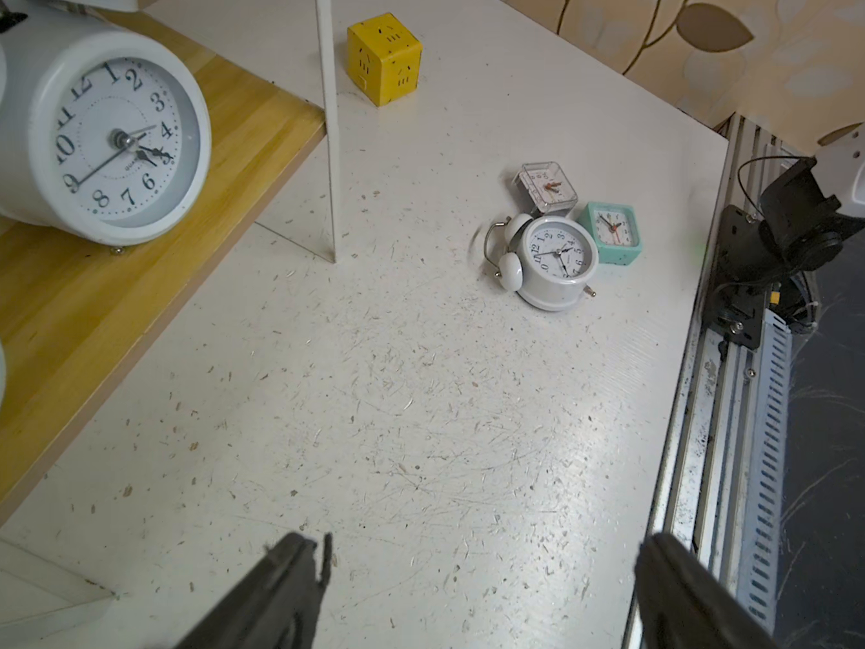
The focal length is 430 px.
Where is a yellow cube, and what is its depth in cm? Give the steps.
Location: (385, 51)
Opposite edges: (349, 73), (419, 41)
Size in the image = √((419 − 349)² + (73 − 41)²) = 77 px
Actual size ≈ 8.7 cm
Distance from the camera = focal length × actual size ÷ size in the image = 430 × 8.7 ÷ 77 = 48.6 cm
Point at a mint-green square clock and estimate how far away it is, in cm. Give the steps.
Location: (609, 221)
Opposite edges: (598, 202), (632, 261)
Size in the image = √((632 − 598)² + (261 − 202)²) = 68 px
Actual size ≈ 7.5 cm
Distance from the camera = focal length × actual size ÷ size in the image = 430 × 7.5 ÷ 68 = 47.4 cm
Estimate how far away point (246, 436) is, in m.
0.33
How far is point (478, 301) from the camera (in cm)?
43.1
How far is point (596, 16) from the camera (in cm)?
69.6
